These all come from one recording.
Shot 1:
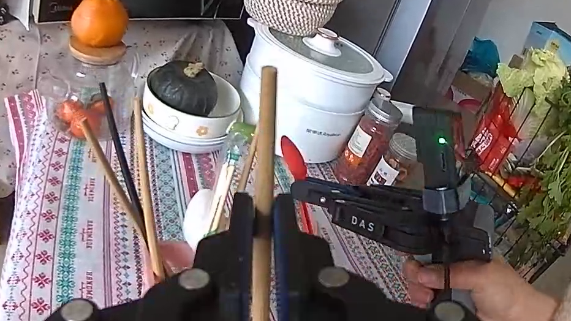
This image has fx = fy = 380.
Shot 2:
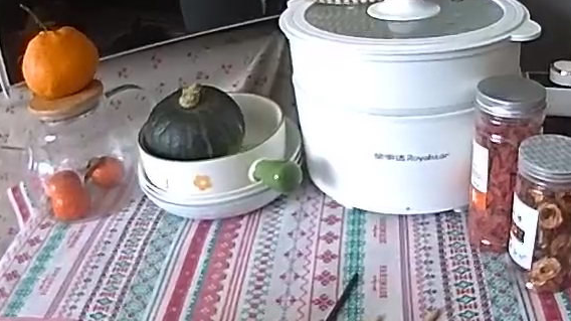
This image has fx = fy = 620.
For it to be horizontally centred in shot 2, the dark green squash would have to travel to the right.
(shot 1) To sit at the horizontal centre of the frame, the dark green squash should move right.
